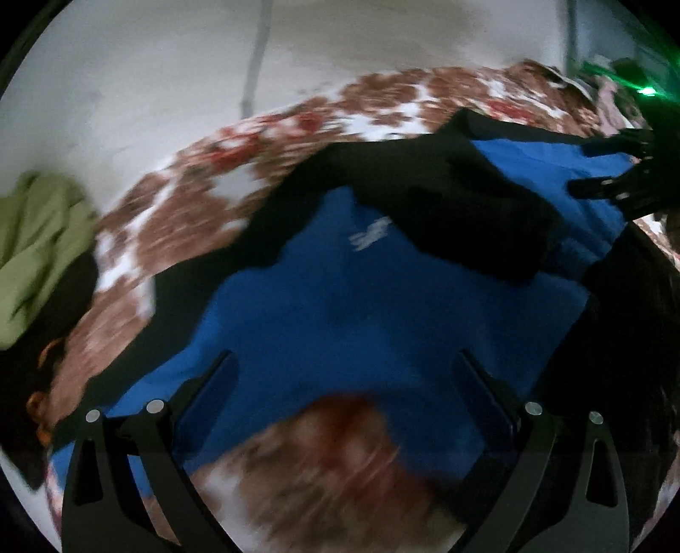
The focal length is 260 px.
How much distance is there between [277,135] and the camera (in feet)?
1.536

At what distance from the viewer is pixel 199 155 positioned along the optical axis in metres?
0.479

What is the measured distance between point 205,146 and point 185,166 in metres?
0.065

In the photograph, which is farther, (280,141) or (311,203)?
(280,141)

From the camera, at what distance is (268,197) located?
0.394 m

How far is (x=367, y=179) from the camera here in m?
0.324

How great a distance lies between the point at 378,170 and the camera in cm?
32.8

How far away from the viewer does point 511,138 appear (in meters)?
0.389

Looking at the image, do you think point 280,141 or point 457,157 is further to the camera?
point 280,141

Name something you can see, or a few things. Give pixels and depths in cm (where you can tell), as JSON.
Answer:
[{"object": "green garment", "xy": [38, 243]}, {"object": "floral bedsheet", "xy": [204, 200], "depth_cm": 41.8}]

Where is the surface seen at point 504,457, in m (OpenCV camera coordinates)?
(0.051, 0.056, 0.056)

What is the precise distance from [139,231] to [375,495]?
1.956ft

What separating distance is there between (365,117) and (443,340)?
1.568 ft

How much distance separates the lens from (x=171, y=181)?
1.513 feet

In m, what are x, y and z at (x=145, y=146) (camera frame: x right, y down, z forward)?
(-0.461, -0.312, 0.413)

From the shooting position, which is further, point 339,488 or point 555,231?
point 555,231

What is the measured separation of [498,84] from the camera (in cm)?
48.0

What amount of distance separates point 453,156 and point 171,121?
580 millimetres
